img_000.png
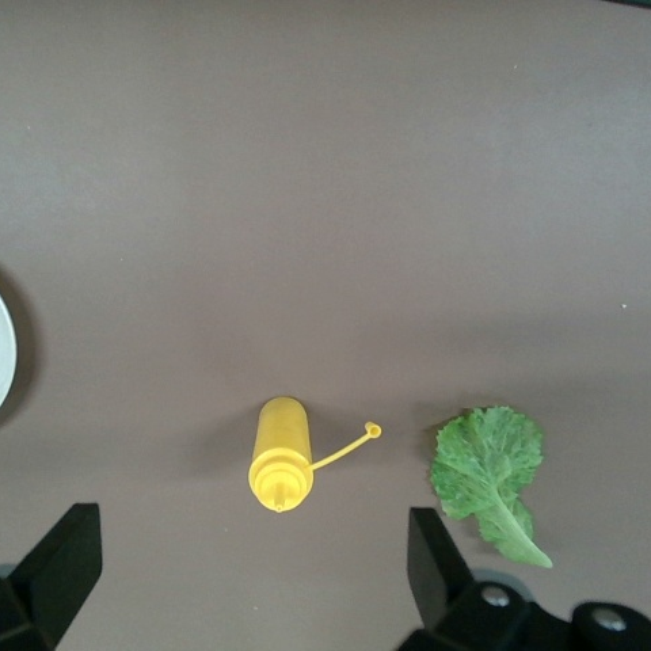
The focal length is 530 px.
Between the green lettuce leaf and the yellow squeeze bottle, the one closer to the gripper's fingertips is the yellow squeeze bottle.
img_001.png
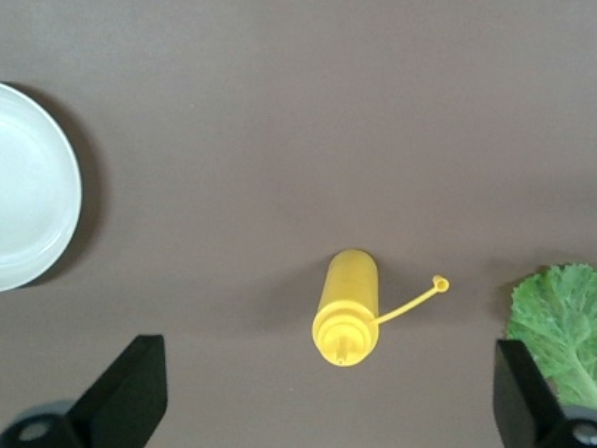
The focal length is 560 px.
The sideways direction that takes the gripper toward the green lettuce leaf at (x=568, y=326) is right.
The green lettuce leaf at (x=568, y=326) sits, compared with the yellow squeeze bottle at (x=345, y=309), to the right in the photo.
